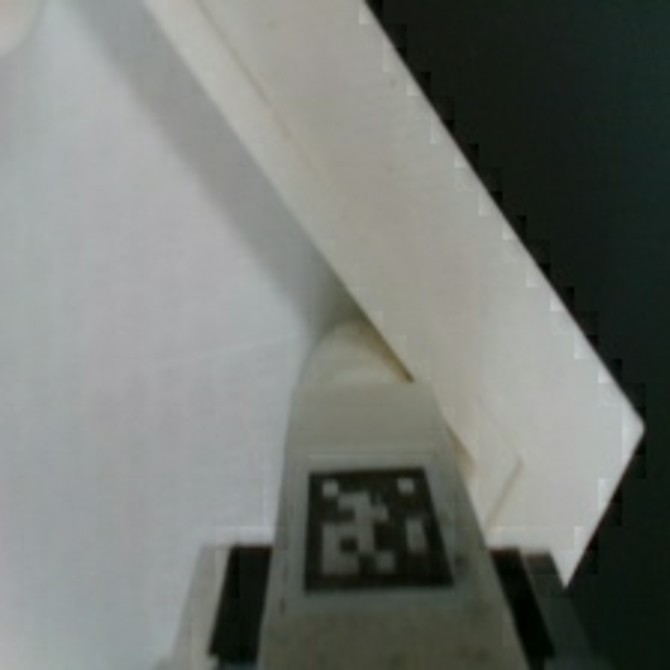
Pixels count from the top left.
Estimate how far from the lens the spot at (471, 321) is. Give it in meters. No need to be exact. 0.10m
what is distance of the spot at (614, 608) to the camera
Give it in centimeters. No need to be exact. 14cm
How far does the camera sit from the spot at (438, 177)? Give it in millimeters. 99mm
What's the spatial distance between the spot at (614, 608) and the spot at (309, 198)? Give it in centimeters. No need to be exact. 12cm
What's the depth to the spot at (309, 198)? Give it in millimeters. 99mm
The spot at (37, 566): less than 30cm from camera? Yep
